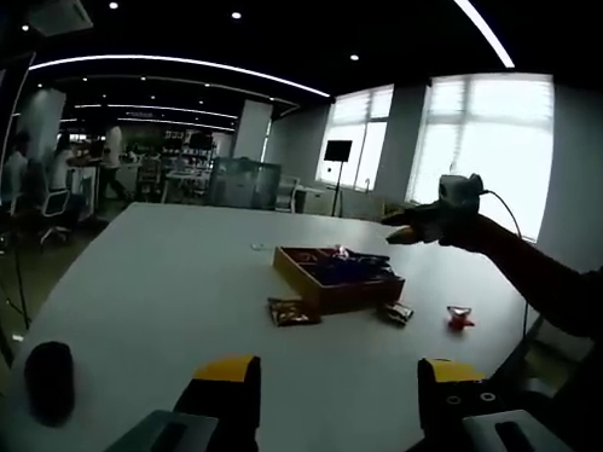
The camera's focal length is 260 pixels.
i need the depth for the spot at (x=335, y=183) The spot at (x=335, y=183) sits about 426.3 cm away.
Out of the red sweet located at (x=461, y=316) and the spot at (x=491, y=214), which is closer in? It's the red sweet located at (x=461, y=316).
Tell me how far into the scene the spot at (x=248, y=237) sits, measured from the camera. The depth is 75.7 cm.
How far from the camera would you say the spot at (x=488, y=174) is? 205.4 cm or so.
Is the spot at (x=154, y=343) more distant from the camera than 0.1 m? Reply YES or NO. YES
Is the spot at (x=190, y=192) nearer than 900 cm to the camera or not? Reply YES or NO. YES
